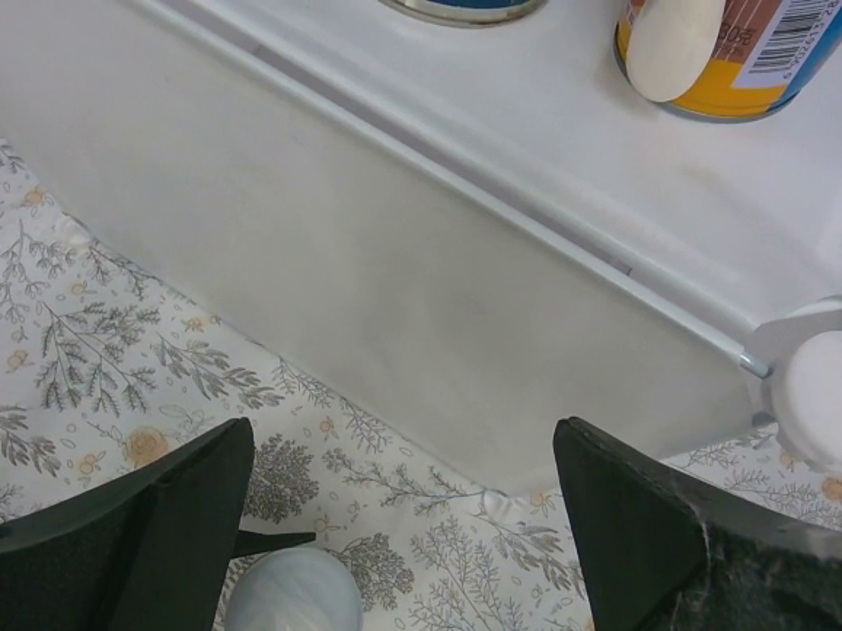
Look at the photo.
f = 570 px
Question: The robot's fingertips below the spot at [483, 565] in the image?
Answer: no

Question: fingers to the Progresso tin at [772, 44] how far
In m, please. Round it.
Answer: 0.15 metres

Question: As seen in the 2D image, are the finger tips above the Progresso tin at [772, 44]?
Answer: no

